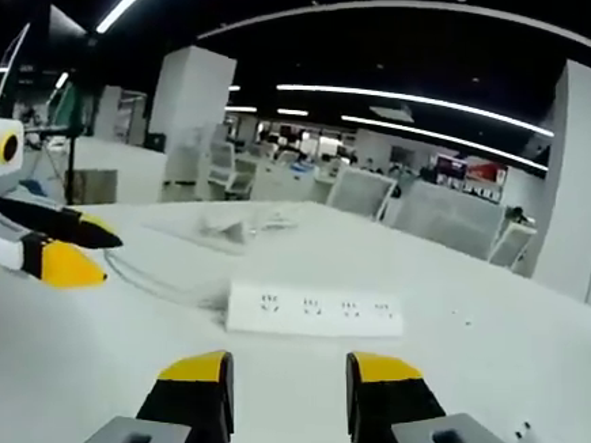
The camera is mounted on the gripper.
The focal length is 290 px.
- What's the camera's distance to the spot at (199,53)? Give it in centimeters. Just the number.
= 396.6
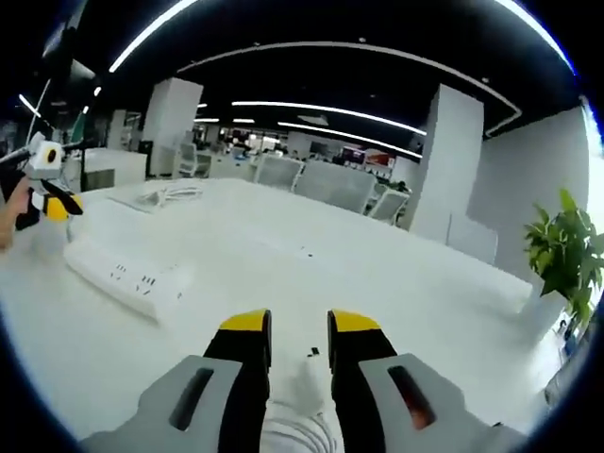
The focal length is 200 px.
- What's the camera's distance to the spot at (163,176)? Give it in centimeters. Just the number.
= 347.3
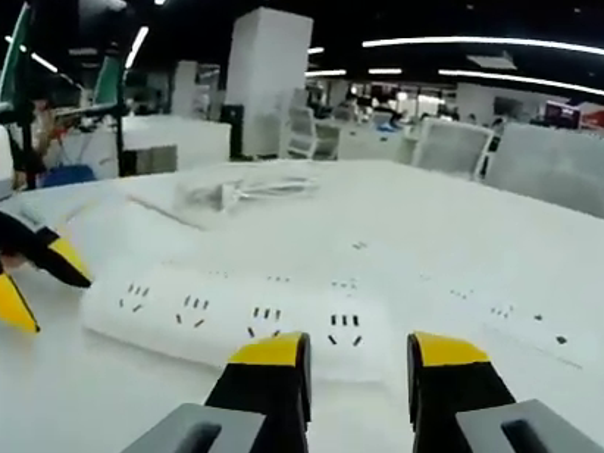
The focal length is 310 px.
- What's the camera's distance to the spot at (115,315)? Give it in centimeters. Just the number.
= 17.6
